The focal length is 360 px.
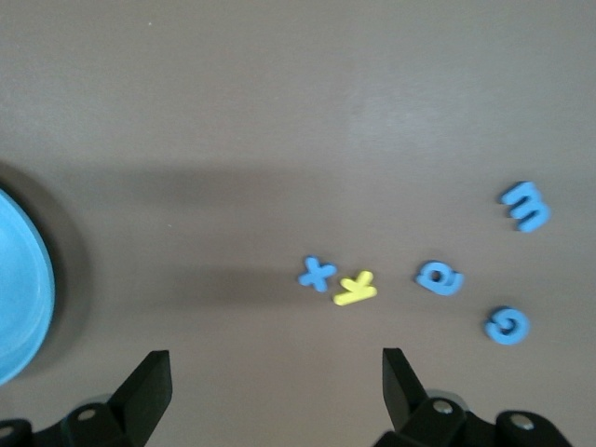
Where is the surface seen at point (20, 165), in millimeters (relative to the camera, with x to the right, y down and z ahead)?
(-219, -47, 279)

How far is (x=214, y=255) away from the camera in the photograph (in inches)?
11.52

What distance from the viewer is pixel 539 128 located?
0.27 m

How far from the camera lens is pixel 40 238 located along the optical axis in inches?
10.78

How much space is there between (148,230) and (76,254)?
64mm

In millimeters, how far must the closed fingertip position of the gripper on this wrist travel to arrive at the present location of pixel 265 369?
164

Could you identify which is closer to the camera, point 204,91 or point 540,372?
point 204,91

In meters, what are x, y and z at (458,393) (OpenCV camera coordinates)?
(0.141, 0.150, 0.317)

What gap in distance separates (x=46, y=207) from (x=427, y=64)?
31.5 cm

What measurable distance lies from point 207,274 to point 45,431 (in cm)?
19.2

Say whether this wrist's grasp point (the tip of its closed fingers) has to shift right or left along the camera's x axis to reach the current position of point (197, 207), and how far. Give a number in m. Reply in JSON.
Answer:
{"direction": "left", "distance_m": 0.070}

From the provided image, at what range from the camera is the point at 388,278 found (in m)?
0.30

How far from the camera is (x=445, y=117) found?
0.27m

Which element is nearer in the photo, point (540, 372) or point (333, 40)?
point (333, 40)

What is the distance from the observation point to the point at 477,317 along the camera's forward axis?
0.30 m

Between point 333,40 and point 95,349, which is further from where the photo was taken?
point 95,349

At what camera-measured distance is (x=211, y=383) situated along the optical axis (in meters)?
0.32

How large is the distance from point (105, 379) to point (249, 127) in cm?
25.2

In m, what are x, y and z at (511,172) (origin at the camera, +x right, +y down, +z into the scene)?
(0.165, -0.041, 0.279)

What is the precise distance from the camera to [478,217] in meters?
0.29

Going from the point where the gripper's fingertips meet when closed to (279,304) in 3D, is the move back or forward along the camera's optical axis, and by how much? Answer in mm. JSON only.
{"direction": "forward", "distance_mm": 137}

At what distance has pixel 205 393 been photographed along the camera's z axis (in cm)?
31.7

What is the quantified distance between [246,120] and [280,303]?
14.9cm

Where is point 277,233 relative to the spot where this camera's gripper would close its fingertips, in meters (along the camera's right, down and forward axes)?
(-0.008, -0.053, 0.125)

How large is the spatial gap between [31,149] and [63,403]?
8.78 inches
